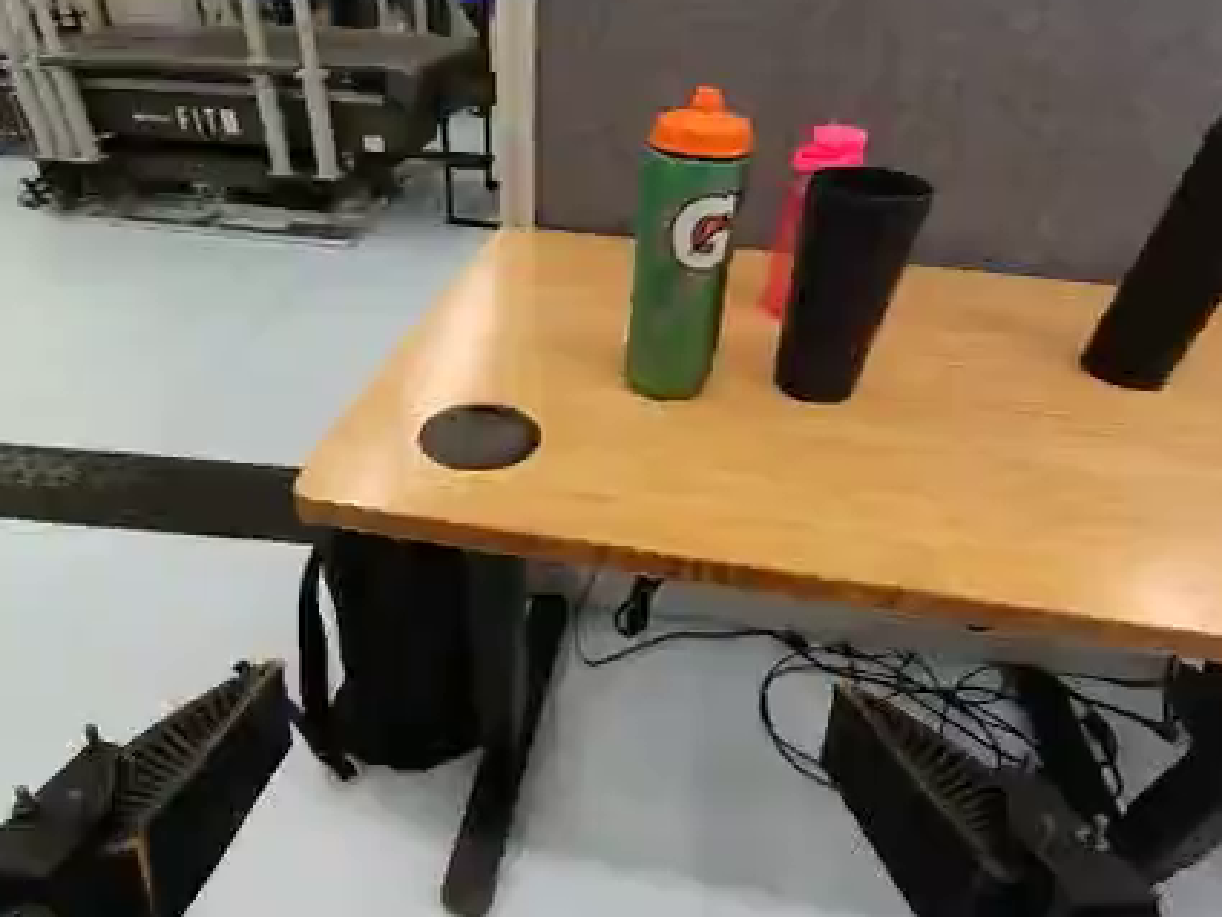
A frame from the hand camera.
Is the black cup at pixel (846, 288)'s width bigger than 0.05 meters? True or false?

true

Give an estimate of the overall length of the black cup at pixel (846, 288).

approx. 0.184 meters

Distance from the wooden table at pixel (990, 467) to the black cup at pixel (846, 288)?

approx. 0.176 meters

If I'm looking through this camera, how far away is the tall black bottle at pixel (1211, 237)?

approx. 0.541 meters

